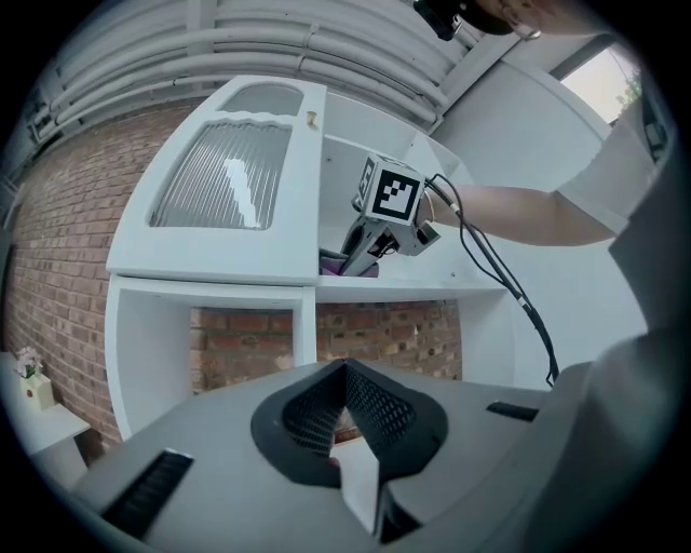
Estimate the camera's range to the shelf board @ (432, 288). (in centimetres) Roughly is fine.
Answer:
Roughly 29 cm.
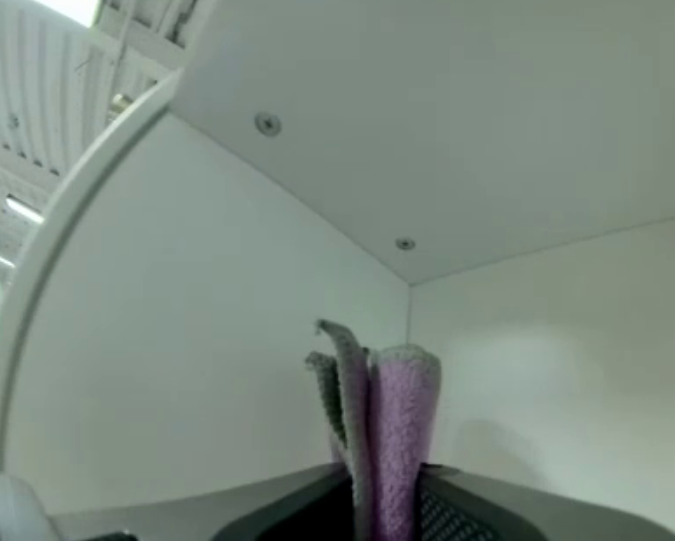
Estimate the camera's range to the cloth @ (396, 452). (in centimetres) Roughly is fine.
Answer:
Roughly 8 cm.
